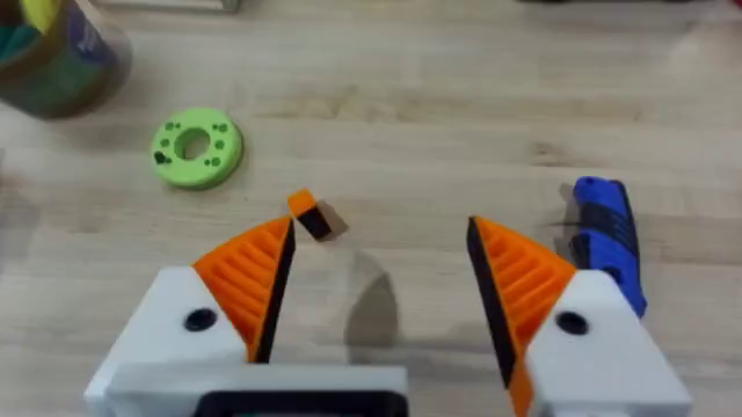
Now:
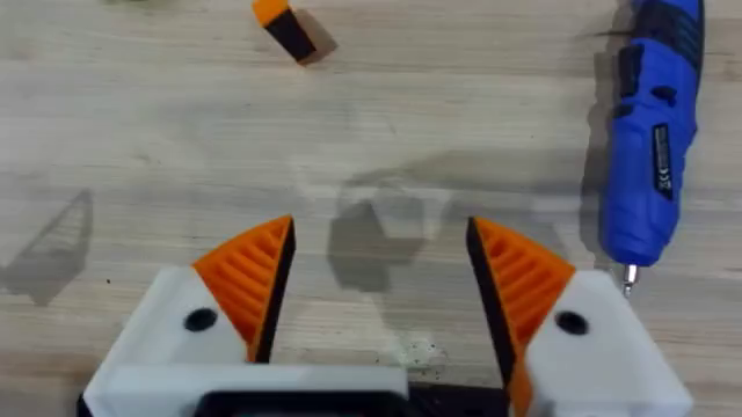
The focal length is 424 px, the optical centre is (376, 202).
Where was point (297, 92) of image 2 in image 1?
[313, 263]
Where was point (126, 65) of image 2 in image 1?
[175, 238]
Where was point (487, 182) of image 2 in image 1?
[475, 345]
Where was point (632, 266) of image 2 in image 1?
out of view
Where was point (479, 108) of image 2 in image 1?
[464, 280]
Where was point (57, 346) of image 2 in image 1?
out of view
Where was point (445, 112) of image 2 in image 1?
[436, 283]
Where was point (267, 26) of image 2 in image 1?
[298, 216]
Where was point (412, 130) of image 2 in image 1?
[408, 297]
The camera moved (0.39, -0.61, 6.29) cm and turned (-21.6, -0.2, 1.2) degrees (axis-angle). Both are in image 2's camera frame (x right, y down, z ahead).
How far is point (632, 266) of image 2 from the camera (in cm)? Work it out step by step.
In image 1: out of view, so can't triangulate
Depth by eye ≈ 31.0 cm
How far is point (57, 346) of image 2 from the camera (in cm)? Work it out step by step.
In image 1: out of view, so can't triangulate
Depth by eye ≈ 36.2 cm
